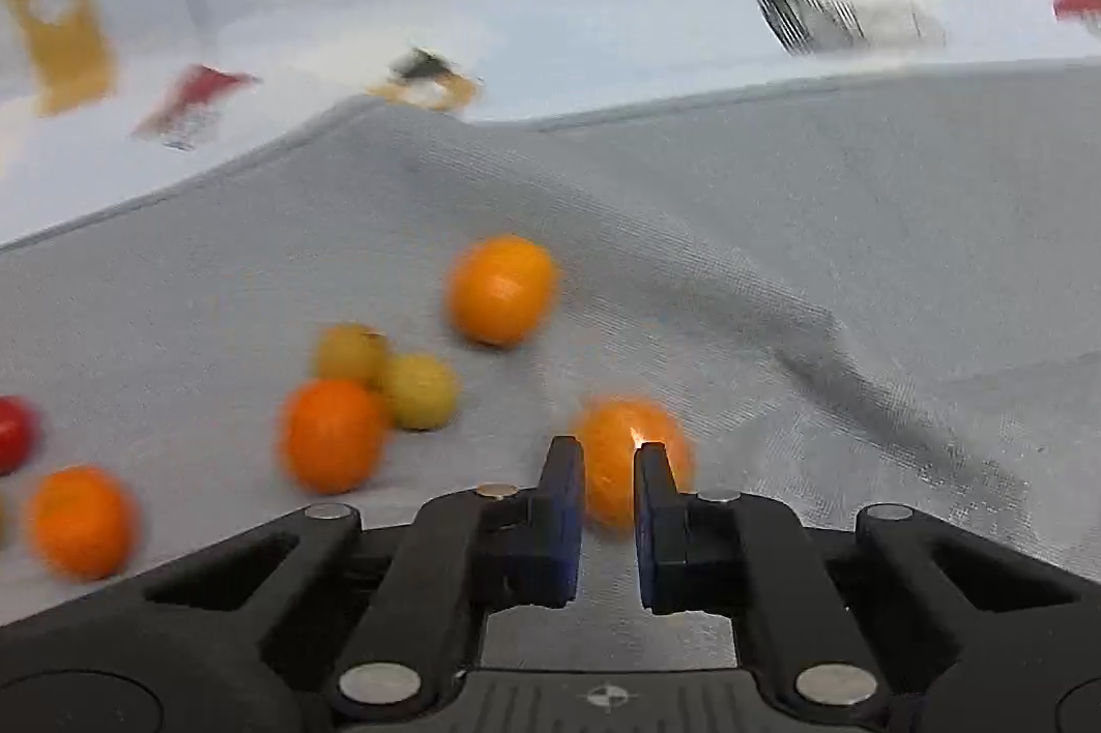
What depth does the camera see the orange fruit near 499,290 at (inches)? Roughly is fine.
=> The camera is 10in from the orange fruit near 499,290.
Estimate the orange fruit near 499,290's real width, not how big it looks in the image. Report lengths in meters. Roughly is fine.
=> It measures about 0.03m.
